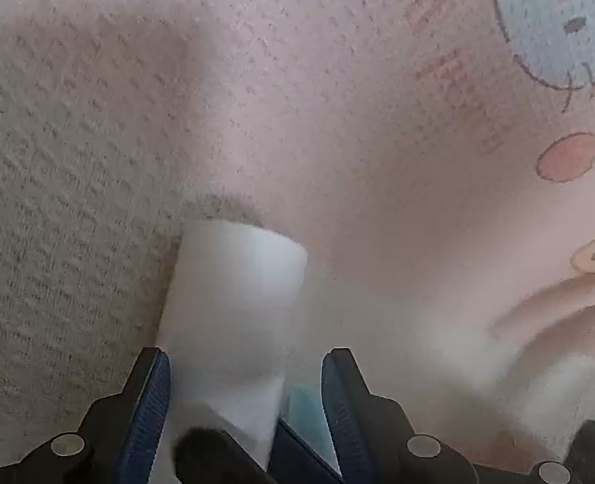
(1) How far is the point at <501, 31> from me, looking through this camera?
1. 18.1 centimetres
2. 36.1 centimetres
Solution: 1
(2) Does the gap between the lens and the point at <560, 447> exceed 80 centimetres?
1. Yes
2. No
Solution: 2
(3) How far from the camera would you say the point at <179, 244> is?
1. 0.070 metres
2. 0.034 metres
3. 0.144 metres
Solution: 3
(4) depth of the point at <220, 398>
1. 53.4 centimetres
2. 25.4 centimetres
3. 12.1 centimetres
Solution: 3
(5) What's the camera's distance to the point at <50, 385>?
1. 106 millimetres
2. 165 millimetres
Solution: 1
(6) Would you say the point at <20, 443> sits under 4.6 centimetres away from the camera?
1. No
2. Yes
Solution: 1
